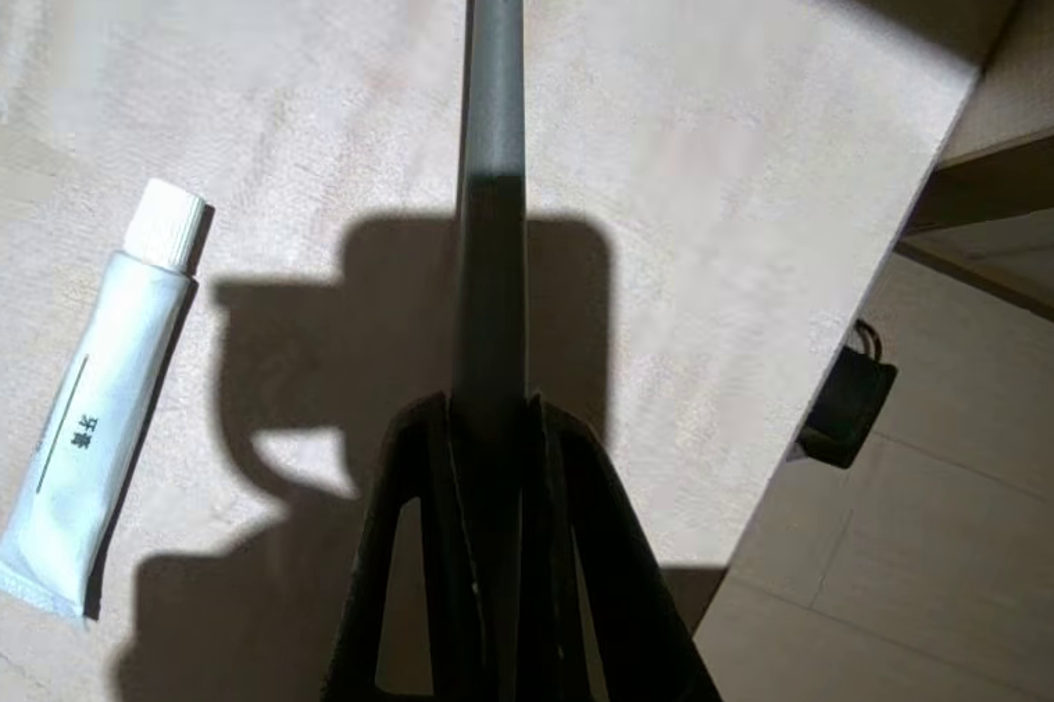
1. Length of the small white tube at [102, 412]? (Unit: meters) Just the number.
0.073
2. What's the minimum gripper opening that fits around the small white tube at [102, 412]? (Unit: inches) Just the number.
0.6
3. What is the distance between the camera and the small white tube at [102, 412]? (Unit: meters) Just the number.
0.139
